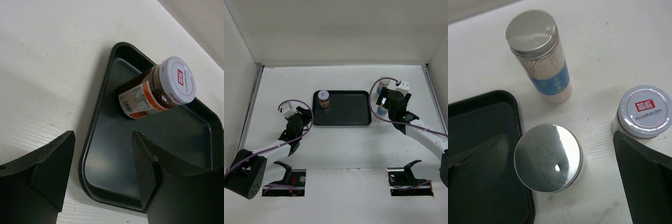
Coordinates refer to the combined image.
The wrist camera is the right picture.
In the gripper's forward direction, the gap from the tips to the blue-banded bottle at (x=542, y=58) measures 10.1 centimeters.
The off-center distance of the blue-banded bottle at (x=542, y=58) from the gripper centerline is 2.2 centimeters to the left.
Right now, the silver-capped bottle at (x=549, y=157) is 2.1 centimeters from the gripper tips.
